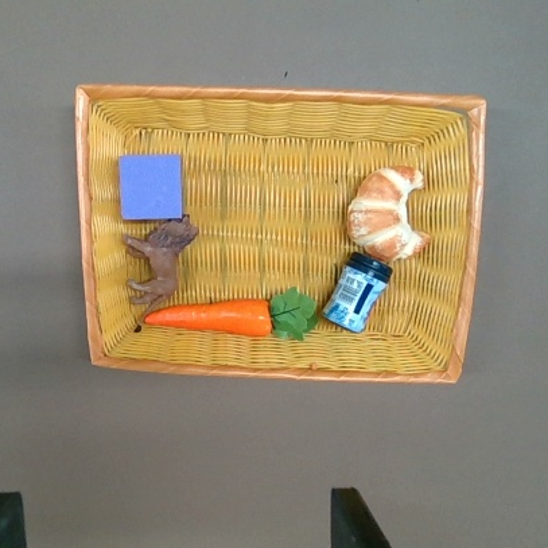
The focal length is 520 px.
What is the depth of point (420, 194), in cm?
55.4
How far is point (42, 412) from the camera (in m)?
0.632
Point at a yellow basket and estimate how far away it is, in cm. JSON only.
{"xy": [275, 160], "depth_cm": 56.3}
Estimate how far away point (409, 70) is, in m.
0.545
